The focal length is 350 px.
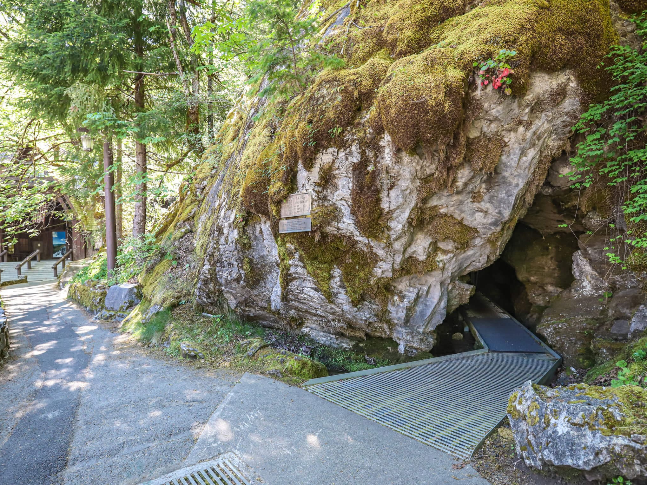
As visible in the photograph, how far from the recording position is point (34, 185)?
12276 millimetres

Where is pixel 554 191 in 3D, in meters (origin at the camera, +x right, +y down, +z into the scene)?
(3.75, -0.82, 5.73)

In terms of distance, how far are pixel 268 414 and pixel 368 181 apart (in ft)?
11.2

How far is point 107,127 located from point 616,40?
438 inches

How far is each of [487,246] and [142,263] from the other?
9.25 m

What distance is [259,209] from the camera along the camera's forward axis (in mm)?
6518

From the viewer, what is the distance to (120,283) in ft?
33.4

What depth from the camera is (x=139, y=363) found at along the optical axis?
614 cm

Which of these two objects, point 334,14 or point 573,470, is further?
point 334,14

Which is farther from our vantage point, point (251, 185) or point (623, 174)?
point (251, 185)

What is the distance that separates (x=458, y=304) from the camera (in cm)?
632

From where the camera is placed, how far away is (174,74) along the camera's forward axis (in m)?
9.97

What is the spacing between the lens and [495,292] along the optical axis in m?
9.49

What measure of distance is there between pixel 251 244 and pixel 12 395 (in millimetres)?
4240

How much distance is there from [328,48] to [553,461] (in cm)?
666

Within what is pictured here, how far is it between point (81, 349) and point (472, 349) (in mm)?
7802

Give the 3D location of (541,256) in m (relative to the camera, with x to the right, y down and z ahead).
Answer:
(4.66, 0.30, 7.53)

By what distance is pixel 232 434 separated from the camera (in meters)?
3.59

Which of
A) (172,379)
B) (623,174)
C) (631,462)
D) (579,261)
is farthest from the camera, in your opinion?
(579,261)

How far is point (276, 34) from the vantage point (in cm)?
536

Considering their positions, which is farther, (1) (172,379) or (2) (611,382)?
(1) (172,379)

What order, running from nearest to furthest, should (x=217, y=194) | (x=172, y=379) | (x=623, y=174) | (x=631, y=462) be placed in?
1. (x=631, y=462)
2. (x=623, y=174)
3. (x=172, y=379)
4. (x=217, y=194)

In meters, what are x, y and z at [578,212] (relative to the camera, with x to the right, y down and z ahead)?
(4.31, -0.51, 5.98)
